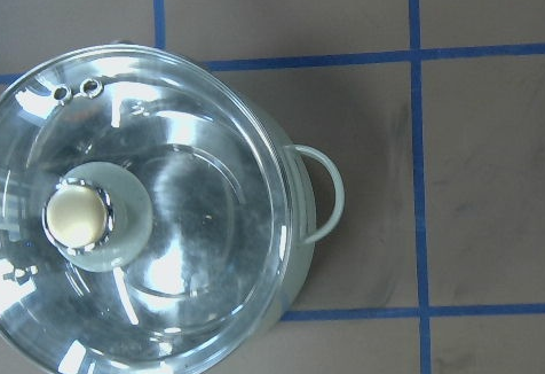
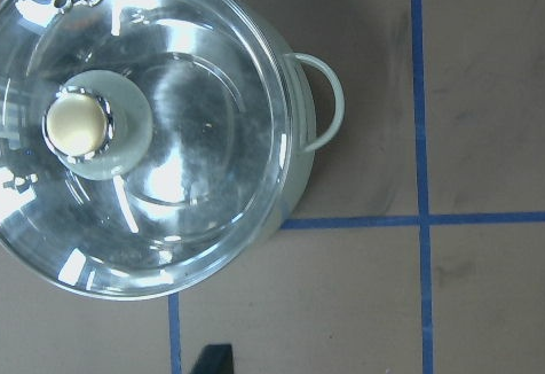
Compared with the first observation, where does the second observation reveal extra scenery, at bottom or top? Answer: bottom
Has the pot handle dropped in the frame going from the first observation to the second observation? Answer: no
